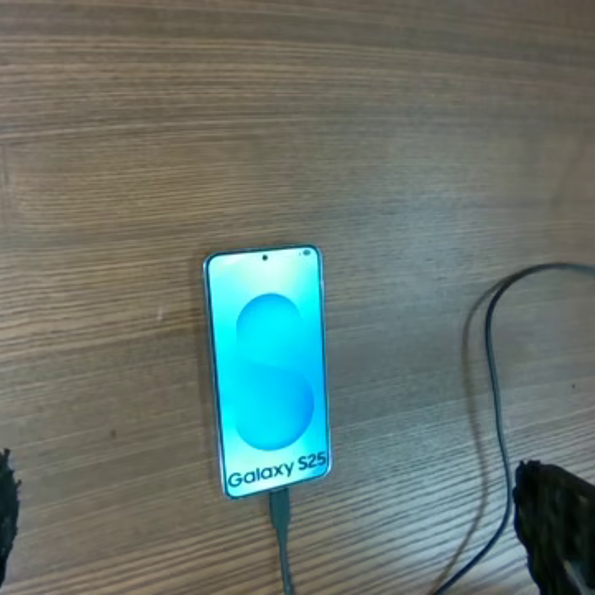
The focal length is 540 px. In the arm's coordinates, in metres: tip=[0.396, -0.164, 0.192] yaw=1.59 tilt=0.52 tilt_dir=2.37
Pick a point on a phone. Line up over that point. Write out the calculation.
Phone: pixel (263, 281)
Spot straight below the gripper: (126, 325)
Gap right in the image: about 0.074 m
Gap up in the image: about 0.023 m
Image right, in the arm's axes = (cos(yaw), sin(yaw)) = (cos(1.59), sin(1.59)) = (-0.019, 1.000)
Image up, in the arm's axes = (-sin(yaw), cos(yaw)) = (-1.000, -0.019)
Move = gap right * image right + gap up * image up = 0.074 * (-0.019, 1.000) + 0.023 * (-1.000, -0.019) = (-0.024, 0.074) m
Goal = tip + move = (0.396, -0.164) + (-0.024, 0.074) = (0.372, -0.090) m
Length of the move = sqrt((-0.024)^2 + 0.074^2) = 0.078 m
Lined up before moving (within 0.02 m)? 0.078 >= 0.02, so no
